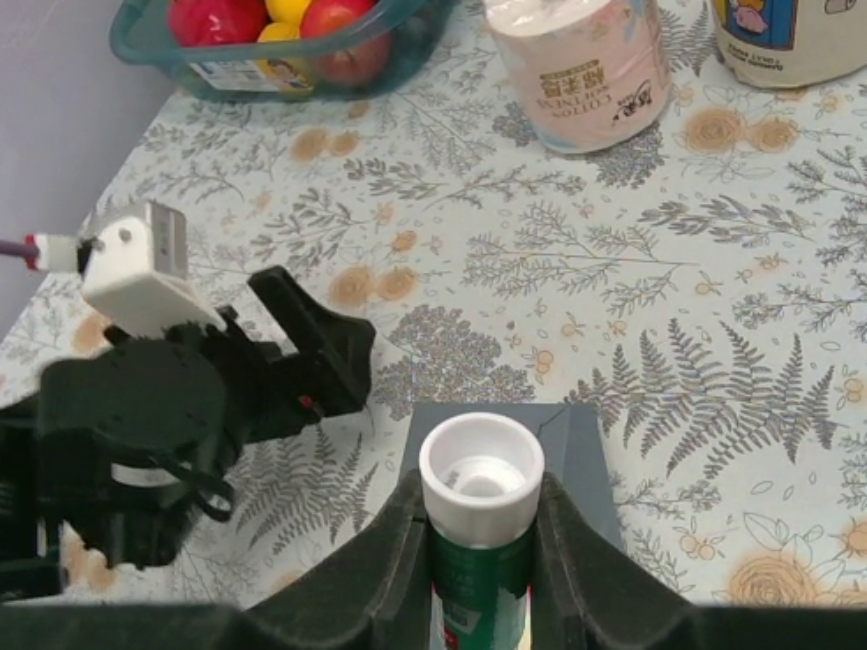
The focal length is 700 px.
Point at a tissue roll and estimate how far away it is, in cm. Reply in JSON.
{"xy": [584, 53], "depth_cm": 42.9}
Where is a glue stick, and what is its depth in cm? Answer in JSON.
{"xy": [481, 460], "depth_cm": 11.7}
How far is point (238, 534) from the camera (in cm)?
48.4
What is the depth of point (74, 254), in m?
0.349
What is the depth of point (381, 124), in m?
0.607
